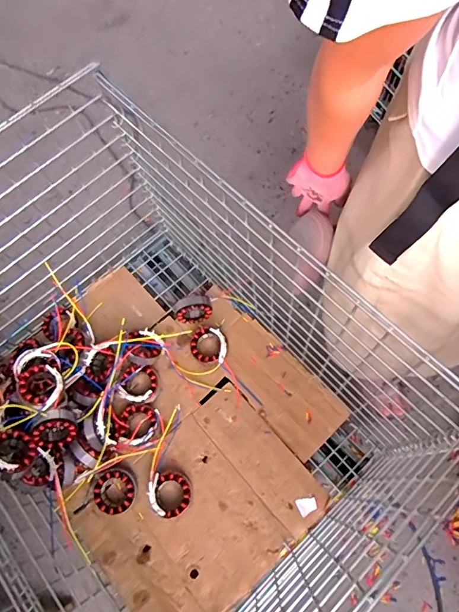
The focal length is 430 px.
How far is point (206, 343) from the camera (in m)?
0.980
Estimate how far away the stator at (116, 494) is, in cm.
89.7
